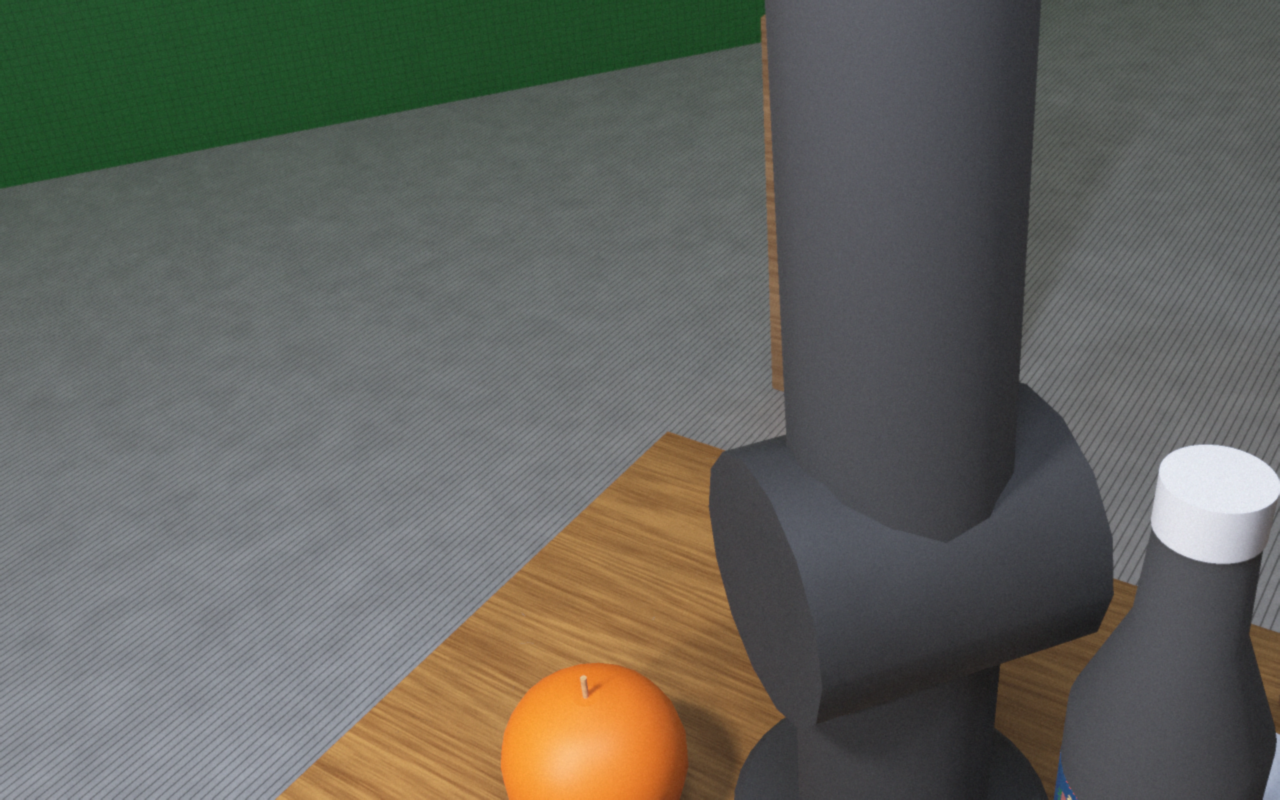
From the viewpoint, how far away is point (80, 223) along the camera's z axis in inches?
106.32

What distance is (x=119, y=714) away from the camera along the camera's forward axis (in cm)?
155.8

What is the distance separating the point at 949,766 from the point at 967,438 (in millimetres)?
136

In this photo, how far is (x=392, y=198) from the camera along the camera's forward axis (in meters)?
2.678

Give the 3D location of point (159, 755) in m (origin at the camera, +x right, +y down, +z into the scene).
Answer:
(-0.539, 0.399, 1.501)

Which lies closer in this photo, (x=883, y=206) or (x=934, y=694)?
(x=883, y=206)

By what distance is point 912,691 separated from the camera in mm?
420

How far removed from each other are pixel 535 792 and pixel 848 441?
214 millimetres

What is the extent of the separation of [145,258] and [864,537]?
2392 mm

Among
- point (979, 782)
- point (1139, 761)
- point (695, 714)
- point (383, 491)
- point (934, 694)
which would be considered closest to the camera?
point (1139, 761)

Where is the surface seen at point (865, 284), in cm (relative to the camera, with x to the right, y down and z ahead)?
(6.1, -3.1, 36.0)

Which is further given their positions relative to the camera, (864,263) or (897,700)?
(897,700)

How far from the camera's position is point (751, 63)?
123.53 inches

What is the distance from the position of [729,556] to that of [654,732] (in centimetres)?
10.1

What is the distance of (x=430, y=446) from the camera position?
1.955 metres

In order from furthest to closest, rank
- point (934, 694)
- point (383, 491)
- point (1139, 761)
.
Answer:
point (383, 491) → point (934, 694) → point (1139, 761)

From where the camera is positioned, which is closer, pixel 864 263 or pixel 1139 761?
pixel 864 263

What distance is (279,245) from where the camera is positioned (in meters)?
2.544

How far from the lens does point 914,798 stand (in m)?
0.465

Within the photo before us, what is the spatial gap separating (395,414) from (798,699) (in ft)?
5.458

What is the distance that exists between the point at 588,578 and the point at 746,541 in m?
0.266

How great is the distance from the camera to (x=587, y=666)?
21.58 inches

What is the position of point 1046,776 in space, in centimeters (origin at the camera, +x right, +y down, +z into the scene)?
(17.2, 15.9, 56.4)
